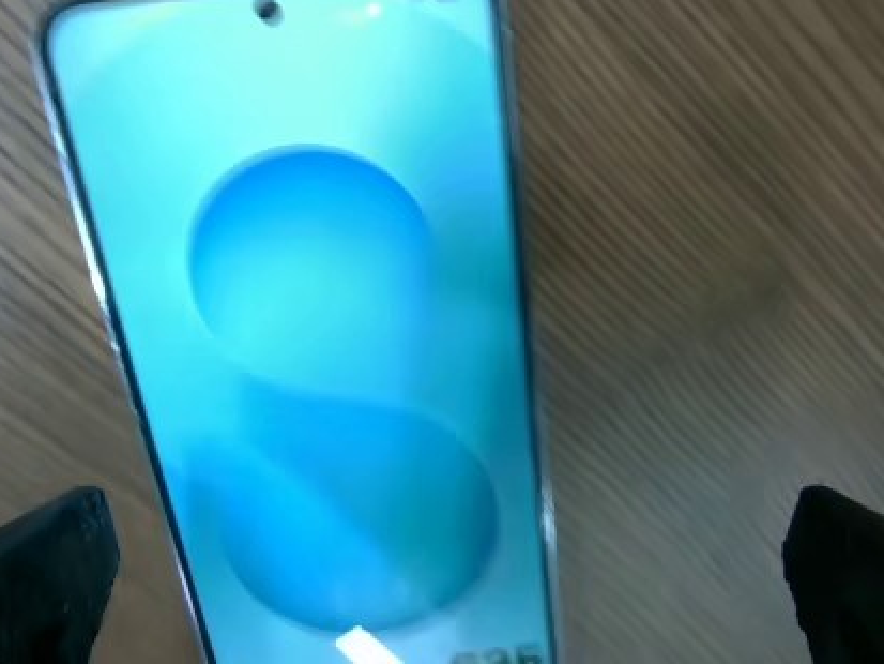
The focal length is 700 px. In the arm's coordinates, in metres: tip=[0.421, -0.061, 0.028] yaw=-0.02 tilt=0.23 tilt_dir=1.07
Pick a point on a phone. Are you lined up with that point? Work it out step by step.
Phone: at (277, 95)
Going straight down, the gripper lands at: (435, 422)
Gap right in the image ~ -0.025 m
Gap up in the image ~ 0.058 m
Image right, in the arm's axes = (cos(yaw), sin(yaw)) = (cos(-0.02), sin(-0.02)) = (1.000, -0.020)
Image up, in the arm's axes = (-sin(yaw), cos(yaw)) = (0.020, 1.000)
Move = gap right * image right + gap up * image up = -0.025 * (1.000, -0.020) + 0.058 * (0.020, 1.000) = (-0.024, 0.059) m
Goal = tip + move = (0.421, -0.061) + (-0.024, 0.059) = (0.397, -0.002) m
Distance to move = sqrt((-0.024)**2 + 0.059**2) = 0.064 m
Lined up (within 0.02 m)? 0.064 >= 0.02, so no
